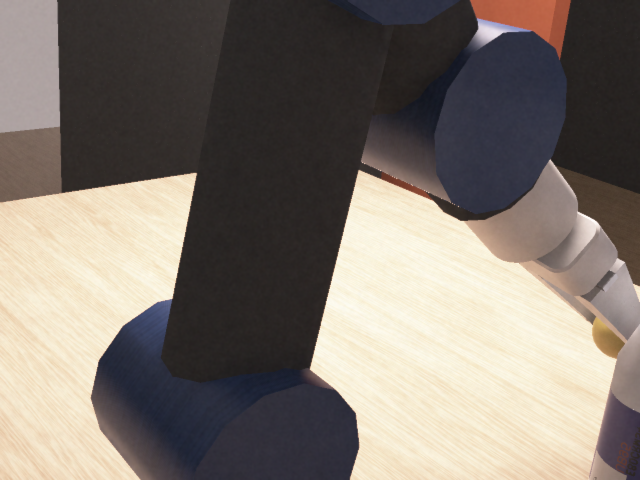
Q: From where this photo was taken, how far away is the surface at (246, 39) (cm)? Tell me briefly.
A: Around 40.5 centimetres.
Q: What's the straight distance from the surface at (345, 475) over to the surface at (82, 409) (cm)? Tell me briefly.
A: ~33.6 centimetres
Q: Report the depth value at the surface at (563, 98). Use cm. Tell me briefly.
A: It's about 51.6 centimetres away.
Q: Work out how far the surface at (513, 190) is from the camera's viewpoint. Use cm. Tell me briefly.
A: About 51.8 centimetres from the camera.
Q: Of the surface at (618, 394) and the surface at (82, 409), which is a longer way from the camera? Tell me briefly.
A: The surface at (82, 409) is further away.
